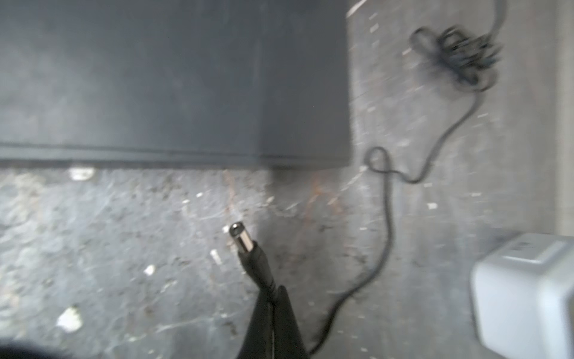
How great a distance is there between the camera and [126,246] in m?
0.079

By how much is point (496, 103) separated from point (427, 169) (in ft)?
0.444

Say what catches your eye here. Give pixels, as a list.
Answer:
- plug (242,240)

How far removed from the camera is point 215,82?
6.9 cm

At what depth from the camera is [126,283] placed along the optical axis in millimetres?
79

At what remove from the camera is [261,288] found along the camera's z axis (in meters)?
0.082

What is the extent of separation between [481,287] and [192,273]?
23.8 cm

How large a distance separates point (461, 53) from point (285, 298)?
0.770 ft

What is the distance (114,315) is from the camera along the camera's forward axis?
0.253ft

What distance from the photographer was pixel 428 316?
156mm

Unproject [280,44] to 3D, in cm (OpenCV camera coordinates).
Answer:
(0.2, -5.0, 8.0)

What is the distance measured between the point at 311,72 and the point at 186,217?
0.079 meters

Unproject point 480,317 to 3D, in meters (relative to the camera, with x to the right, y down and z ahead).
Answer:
(0.183, 0.114, 0.178)

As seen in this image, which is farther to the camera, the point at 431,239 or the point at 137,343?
the point at 431,239

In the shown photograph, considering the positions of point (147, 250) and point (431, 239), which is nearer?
point (147, 250)

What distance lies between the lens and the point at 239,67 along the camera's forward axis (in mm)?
73

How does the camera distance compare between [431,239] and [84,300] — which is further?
[431,239]

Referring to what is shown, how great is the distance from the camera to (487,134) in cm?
19.8
